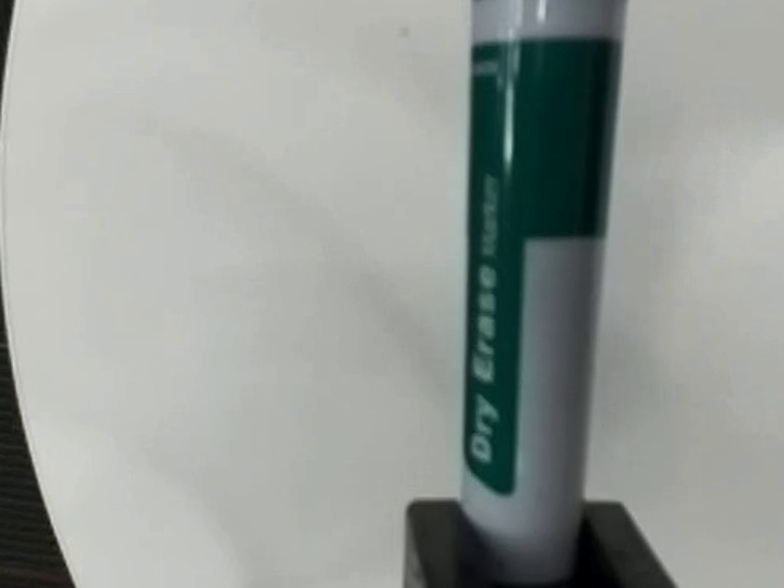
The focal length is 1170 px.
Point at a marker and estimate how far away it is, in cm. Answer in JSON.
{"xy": [551, 10], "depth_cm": 13.1}
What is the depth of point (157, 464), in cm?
36.4
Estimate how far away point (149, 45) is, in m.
0.318
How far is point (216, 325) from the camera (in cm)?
34.3
